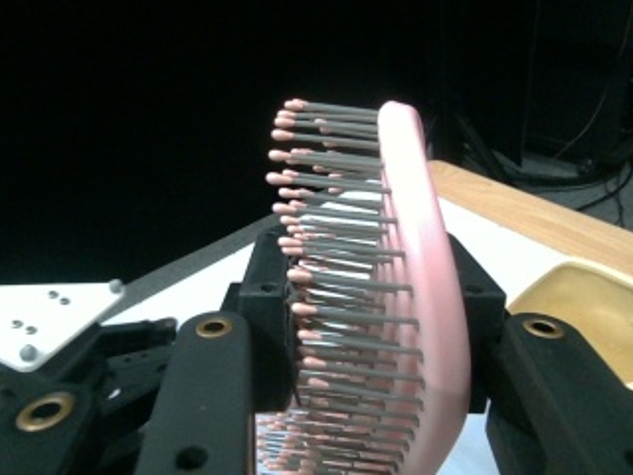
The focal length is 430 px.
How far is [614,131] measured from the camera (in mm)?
1385

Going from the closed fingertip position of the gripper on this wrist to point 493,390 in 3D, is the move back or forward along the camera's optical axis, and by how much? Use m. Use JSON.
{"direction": "back", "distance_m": 0.039}

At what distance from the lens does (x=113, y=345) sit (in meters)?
0.26

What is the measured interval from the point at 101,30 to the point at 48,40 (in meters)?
0.11

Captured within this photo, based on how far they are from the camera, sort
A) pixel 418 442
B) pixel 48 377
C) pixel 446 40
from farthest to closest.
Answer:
pixel 446 40, pixel 48 377, pixel 418 442

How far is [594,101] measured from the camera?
1.37 meters

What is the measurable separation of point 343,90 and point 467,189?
0.90 metres

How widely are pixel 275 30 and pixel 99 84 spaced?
0.48 m

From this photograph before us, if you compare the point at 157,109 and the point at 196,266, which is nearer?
the point at 157,109

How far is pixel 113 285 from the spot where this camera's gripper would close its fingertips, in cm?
15.7

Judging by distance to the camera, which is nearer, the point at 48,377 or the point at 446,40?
the point at 48,377

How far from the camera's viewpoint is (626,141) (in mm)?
1487

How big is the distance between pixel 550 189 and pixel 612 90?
14.26 inches

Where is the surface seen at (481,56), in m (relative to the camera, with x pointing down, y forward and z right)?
(-0.574, 1.364, 0.523)

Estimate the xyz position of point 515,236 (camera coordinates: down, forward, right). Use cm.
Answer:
(-0.1, 46.9, 21.5)

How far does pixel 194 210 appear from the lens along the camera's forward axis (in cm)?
130.9

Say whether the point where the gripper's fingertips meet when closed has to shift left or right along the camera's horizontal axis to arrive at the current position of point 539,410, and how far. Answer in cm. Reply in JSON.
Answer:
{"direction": "right", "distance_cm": 2.3}

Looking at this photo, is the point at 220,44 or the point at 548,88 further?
the point at 548,88

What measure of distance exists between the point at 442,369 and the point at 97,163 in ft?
3.87

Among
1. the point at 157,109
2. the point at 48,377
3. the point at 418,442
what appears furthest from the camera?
the point at 157,109

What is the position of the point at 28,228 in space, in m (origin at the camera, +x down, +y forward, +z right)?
(-0.022, 1.047, -0.713)

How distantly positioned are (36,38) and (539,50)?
1.41m

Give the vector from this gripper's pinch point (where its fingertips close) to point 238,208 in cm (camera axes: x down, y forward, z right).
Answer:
(-10.0, 128.4, -26.2)

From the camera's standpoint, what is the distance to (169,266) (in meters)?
1.37

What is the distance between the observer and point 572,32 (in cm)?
128.9

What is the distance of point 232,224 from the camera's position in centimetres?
141.4

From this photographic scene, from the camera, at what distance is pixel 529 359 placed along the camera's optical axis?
0.06 metres
